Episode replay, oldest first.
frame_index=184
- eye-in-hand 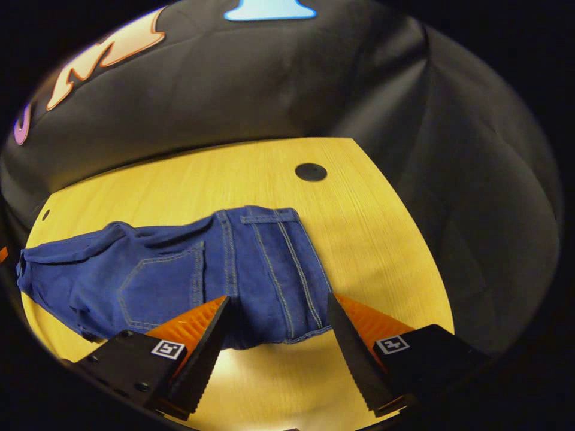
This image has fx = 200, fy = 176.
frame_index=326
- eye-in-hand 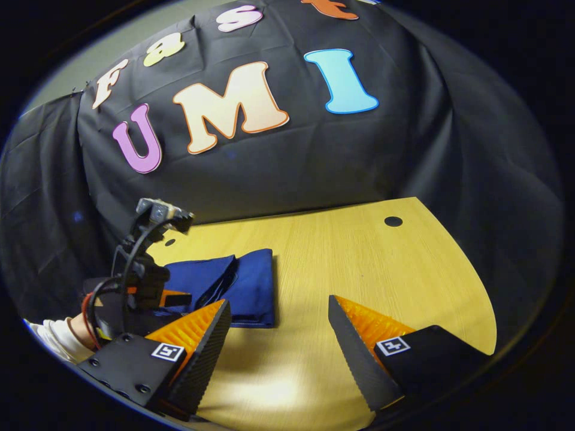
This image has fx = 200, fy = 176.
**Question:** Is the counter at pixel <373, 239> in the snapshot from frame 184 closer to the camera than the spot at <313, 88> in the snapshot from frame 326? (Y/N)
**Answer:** Y.

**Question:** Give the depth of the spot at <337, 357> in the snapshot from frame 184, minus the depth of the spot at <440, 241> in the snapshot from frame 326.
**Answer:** -22.8 cm.

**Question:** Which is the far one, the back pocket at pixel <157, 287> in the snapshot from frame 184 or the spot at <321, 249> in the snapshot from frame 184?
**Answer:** The spot at <321, 249> in the snapshot from frame 184.

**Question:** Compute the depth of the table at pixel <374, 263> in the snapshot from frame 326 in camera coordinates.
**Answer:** 38.3 cm.

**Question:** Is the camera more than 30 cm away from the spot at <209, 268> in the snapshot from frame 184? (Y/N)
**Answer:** N.

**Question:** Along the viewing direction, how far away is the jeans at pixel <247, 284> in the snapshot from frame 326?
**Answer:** 38.1 cm.

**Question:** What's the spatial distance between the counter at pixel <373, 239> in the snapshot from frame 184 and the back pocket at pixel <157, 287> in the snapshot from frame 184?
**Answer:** 27.1 cm.

